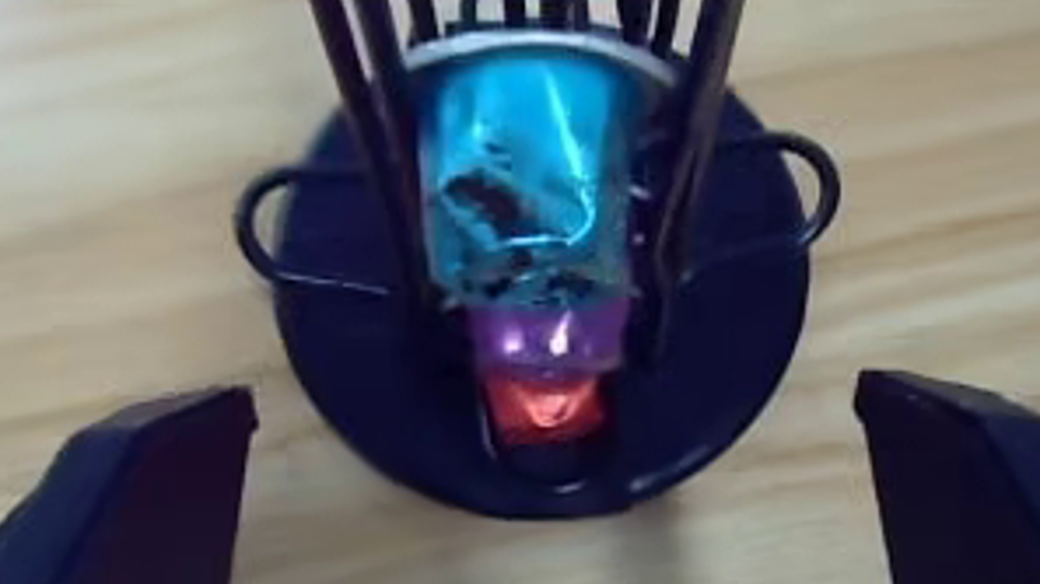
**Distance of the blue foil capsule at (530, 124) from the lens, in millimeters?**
The z-distance from the camera to the blue foil capsule at (530, 124) is 115 mm.

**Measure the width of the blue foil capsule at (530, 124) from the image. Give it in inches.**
The blue foil capsule at (530, 124) is approximately 0.9 in in width.

